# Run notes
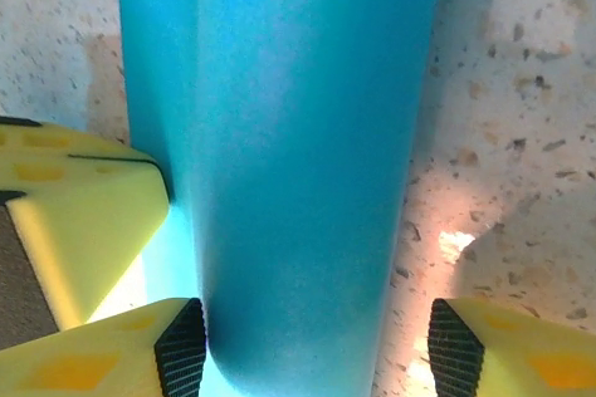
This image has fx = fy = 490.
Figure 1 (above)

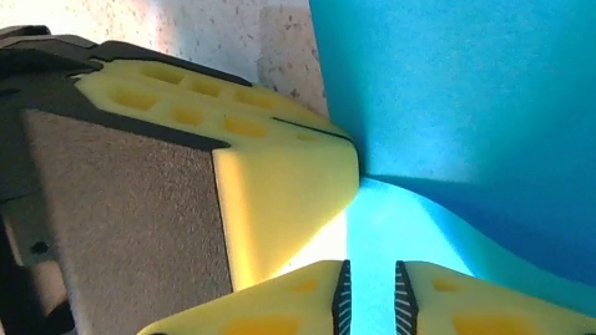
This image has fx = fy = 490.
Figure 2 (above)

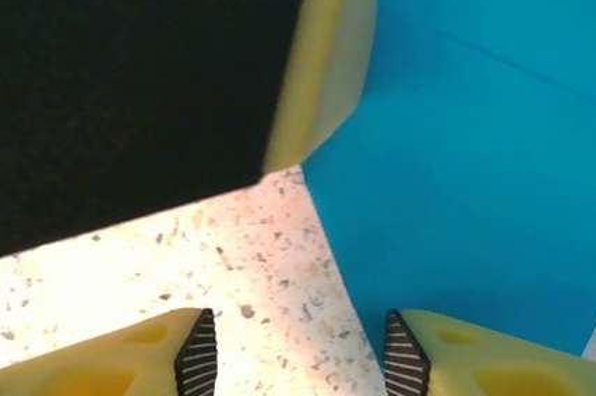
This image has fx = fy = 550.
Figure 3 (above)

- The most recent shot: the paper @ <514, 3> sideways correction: 5 centimetres right
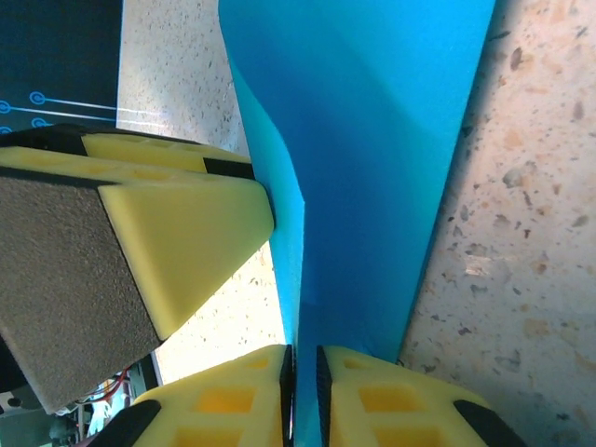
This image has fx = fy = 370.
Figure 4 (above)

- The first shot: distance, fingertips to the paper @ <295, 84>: 5 centimetres
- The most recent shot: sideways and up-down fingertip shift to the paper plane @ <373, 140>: 2 centimetres right; 5 centimetres up
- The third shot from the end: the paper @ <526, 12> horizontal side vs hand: Right
